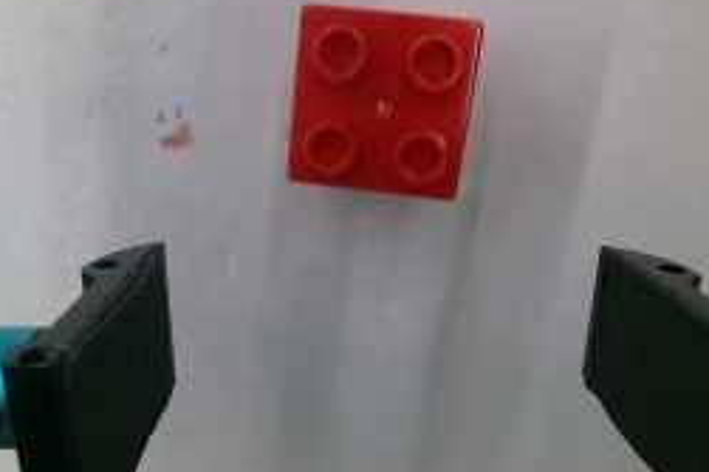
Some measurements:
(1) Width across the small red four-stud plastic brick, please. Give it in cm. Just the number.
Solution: 3.0
